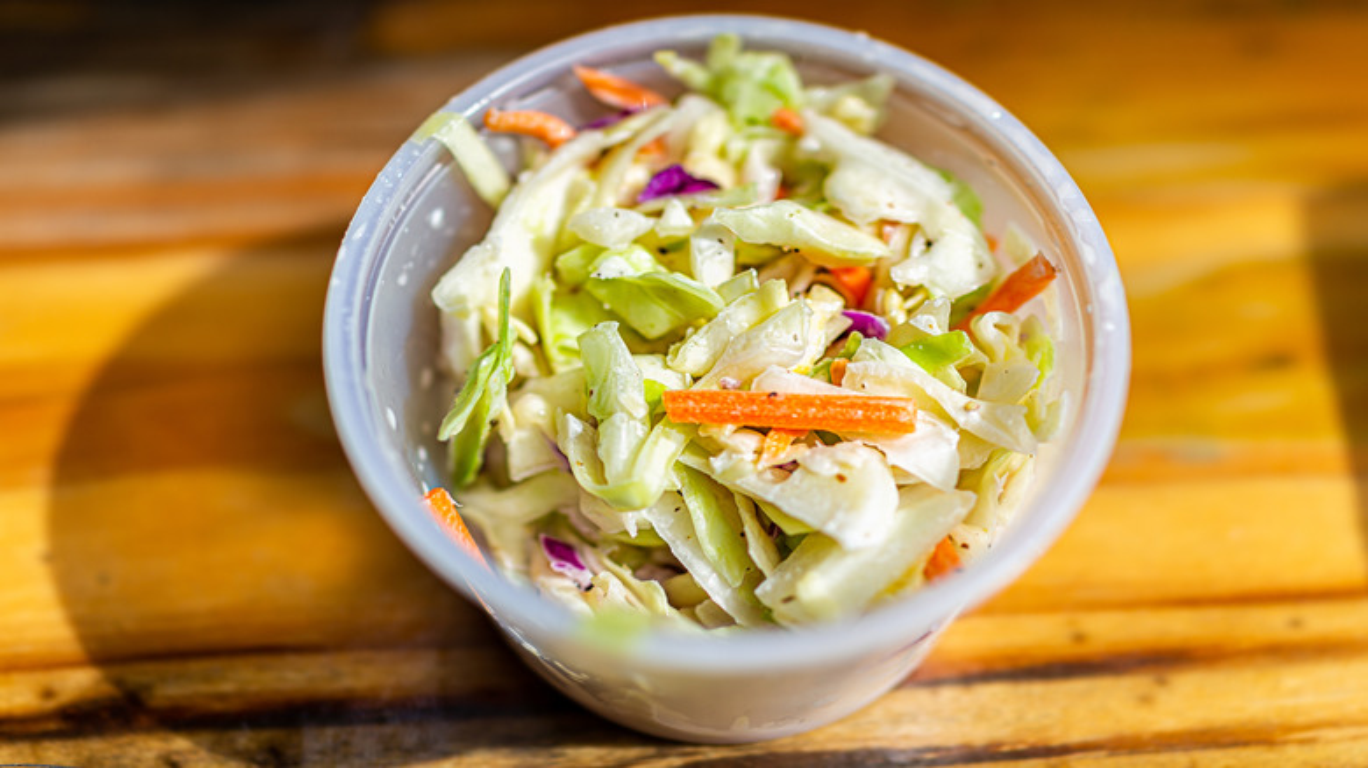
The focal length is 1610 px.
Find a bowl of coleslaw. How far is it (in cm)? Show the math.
Location: (725, 360)
Edges: (325, 353), (1125, 374)
Size in the image = sqrt((1125 - 325)^2 + (374 - 353)^2) = 800 px
Real size ≈ 7.6 cm
Depth = focal length * real size / size in the image = 1610 * 7.6 / 800 = 15.3 cm
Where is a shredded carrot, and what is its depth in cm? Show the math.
Location: (791, 411)
Edges: (665, 404), (916, 416)
Size in the image = sqrt((916 - 665)^2 + (416 - 404)^2) = 251 px
Real size ≈ 2.2 cm
Depth = focal length * real size / size in the image = 1610 * 2.2 / 251 = 14.1 cm
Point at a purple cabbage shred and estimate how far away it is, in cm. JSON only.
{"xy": [674, 184], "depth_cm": 16.3}
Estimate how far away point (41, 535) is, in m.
0.17
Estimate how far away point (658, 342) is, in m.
0.16
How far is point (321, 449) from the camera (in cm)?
18.0
